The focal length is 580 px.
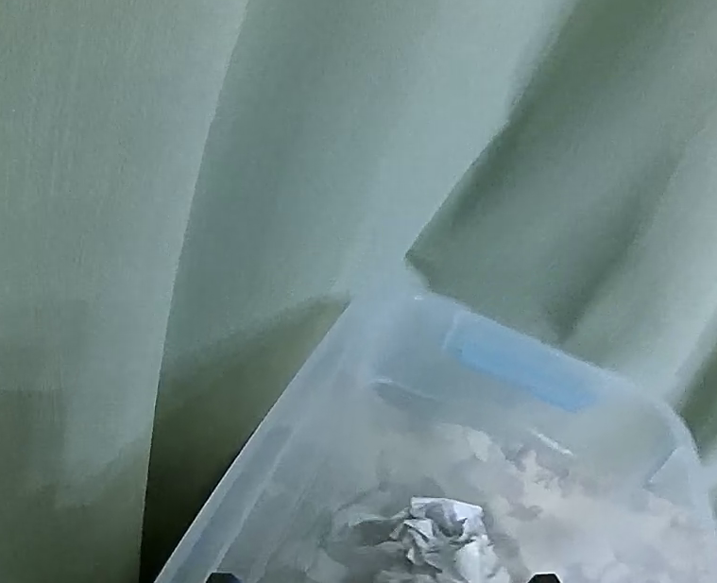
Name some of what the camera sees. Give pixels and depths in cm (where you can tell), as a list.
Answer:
- clear plastic container (231, 488)
- green curtain (99, 119): 18.6 cm

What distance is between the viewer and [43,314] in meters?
0.203

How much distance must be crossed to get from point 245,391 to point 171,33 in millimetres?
301

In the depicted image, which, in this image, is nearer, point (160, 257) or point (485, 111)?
point (160, 257)

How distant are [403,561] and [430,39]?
300 millimetres

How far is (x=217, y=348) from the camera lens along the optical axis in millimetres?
414

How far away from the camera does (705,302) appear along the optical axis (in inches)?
15.78

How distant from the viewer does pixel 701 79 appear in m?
0.312

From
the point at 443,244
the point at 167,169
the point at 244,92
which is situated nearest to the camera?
the point at 167,169

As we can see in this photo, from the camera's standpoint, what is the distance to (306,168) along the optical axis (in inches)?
13.97

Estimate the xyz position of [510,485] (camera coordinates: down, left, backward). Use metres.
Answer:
(0.160, -0.129, -0.460)

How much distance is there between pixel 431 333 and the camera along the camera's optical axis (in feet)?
1.111

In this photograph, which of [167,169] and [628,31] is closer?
[167,169]

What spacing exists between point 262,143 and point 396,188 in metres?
0.093

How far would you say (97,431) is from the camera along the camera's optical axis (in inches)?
10.65

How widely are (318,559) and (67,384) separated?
204 millimetres

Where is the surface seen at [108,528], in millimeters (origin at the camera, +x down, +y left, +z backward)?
(136, 155, -308)

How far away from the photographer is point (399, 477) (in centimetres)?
43.1
